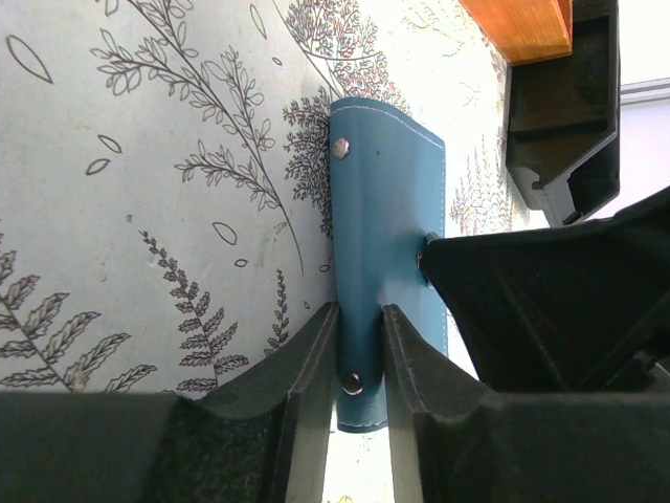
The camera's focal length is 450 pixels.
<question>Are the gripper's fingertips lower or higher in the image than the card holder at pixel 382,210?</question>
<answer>lower</answer>
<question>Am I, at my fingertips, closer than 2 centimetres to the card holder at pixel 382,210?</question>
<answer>no</answer>
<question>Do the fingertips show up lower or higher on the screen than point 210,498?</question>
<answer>higher</answer>
